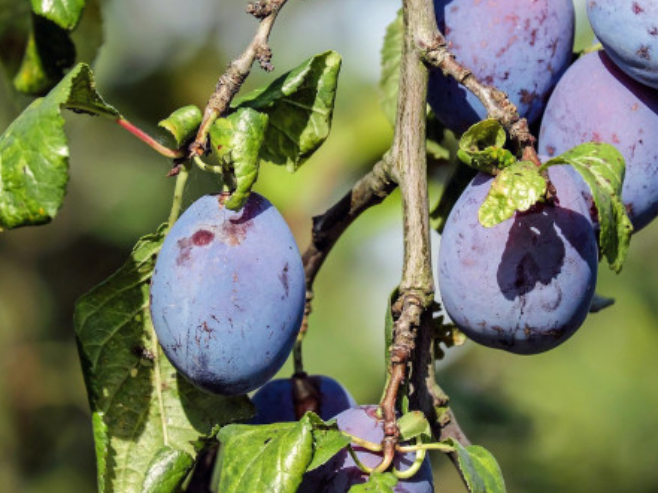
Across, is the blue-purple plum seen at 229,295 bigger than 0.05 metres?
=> no
